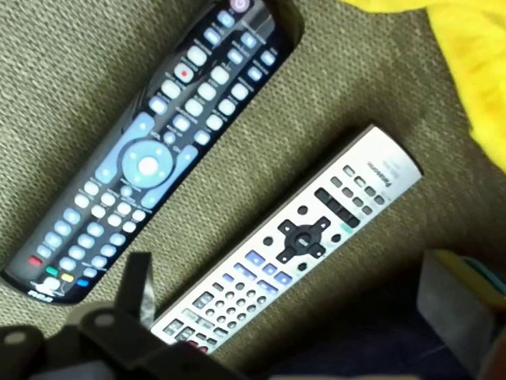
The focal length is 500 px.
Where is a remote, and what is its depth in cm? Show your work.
Pixel: (238, 40)
Edges: (121, 116), (189, 171)
Apparent size = √((189 − 121)² + (171 − 116)²) = 87 px
Physical size ≈ 4.3 cm
Depth = focal length × physical size / apparent size = 500 × 4.3 / 87 = 24.7 cm
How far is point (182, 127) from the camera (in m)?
0.24
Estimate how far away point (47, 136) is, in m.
0.26
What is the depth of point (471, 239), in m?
0.35
